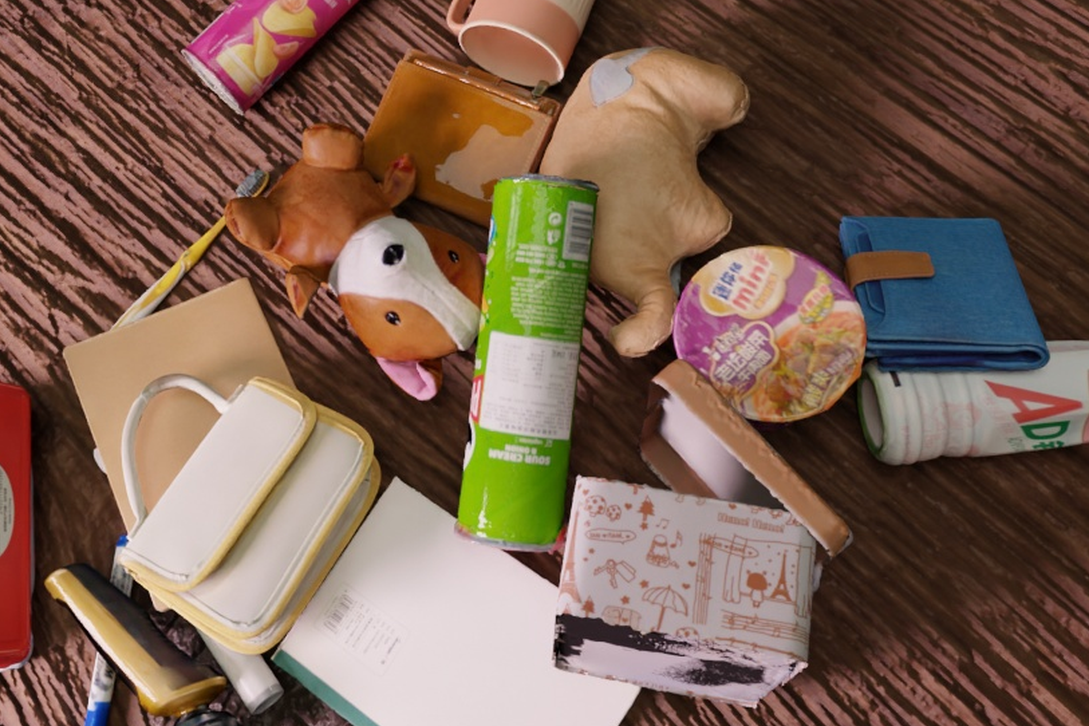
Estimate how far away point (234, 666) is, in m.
0.840
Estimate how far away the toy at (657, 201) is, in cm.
84.4
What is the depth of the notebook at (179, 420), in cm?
87.5
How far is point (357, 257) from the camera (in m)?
0.792
